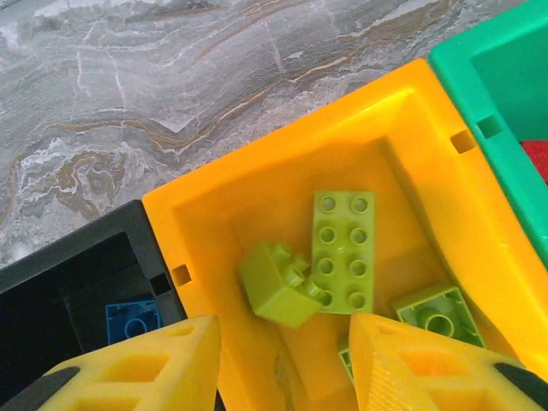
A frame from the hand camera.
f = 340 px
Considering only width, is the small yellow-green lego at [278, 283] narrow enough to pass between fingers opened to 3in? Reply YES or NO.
YES.
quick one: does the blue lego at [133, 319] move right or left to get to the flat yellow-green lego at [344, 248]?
Right.
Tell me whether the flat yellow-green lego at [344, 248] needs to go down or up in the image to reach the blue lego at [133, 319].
Down.
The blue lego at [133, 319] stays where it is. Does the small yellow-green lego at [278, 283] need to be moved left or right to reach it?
Left.
